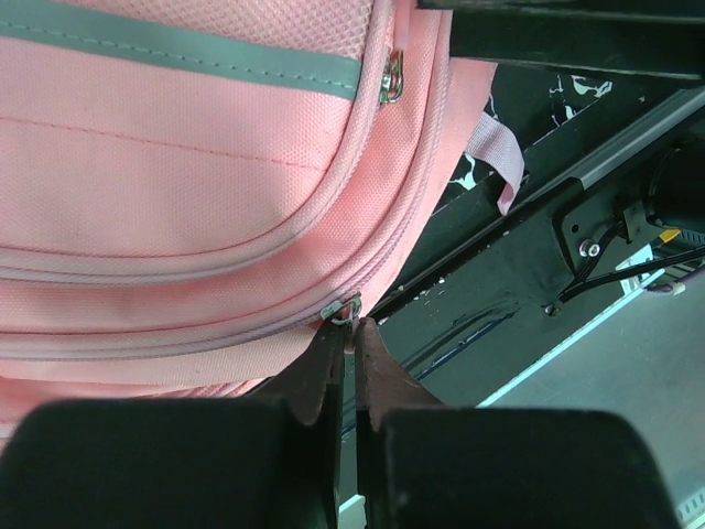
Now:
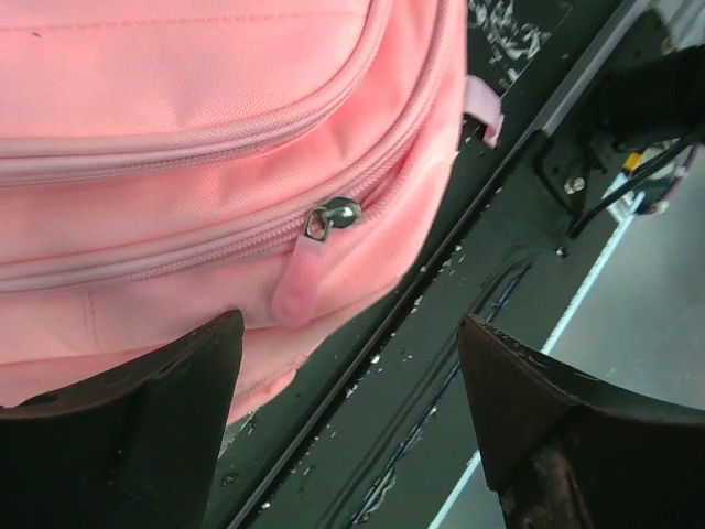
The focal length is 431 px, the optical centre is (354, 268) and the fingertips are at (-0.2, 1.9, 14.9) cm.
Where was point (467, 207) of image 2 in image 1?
[466, 239]
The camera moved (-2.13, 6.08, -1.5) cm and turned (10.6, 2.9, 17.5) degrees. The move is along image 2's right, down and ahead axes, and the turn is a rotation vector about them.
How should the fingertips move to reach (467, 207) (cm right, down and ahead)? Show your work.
Match in image 1: (466, 239)
Lens distortion: small
With the camera's turn undone = (466, 239) rotated by (-10.6, -2.9, -17.5) degrees = (441, 289)
Parallax in y = 289 - 207 = 82 px
Pixels from centre = 289 - 268 = 21 px
Depth = (focal length * move down - pixels from centre * move ahead) / parallax = (431 * 6.08 - 21 * (-1.5)) / 82 = (2620.48 - (-31.5)) / 82 = 2651.98 / 82 = 32.3 cm
Right of the camera = (x - centre x) * depth / focal length = (467 - 354) * 32.3 / 431 = 8.5 cm
Down from the camera = (y - centre y) * depth / focal length = (207 - 268) * 32.3 / 431 = -4.6 cm
Offset = (right, down, depth) - fingertips = (8.5, -4.6, 32.3) - (-0.2, 1.9, 14.9) = (8.7, -6.5, 17.4) cm
Would the fingertips close on that exact spot? no
